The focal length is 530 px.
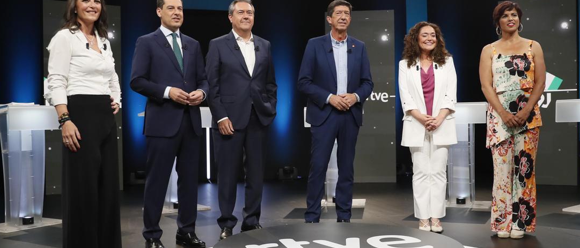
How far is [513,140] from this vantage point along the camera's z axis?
3.56m

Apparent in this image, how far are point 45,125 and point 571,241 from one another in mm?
3883

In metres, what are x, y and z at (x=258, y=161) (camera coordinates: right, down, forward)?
(-0.22, 0.26, 3.73)

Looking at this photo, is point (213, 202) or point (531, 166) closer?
point (531, 166)

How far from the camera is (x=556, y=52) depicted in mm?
5978

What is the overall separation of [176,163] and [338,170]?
1118 mm

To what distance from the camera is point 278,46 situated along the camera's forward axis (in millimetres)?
7325

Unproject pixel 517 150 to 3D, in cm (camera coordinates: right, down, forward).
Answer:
(154, 18, 355)

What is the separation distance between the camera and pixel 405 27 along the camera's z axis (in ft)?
24.5

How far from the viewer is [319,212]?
149 inches

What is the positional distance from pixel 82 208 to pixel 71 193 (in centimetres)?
9

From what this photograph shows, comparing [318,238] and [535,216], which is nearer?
[318,238]

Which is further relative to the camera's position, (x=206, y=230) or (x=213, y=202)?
(x=213, y=202)

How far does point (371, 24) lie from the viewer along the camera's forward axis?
636 centimetres

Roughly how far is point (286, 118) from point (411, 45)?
3.77m

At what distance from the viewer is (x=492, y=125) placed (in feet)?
11.9

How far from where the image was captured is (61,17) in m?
6.08

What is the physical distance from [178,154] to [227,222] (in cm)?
61

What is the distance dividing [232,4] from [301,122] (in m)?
3.85

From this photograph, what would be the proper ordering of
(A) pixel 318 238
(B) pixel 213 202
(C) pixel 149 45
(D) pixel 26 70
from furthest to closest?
(D) pixel 26 70, (B) pixel 213 202, (C) pixel 149 45, (A) pixel 318 238

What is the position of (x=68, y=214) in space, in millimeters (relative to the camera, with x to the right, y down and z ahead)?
(-1032, 422, 2524)

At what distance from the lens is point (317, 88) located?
3.75 meters

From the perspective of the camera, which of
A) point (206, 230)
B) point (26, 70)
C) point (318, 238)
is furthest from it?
point (26, 70)
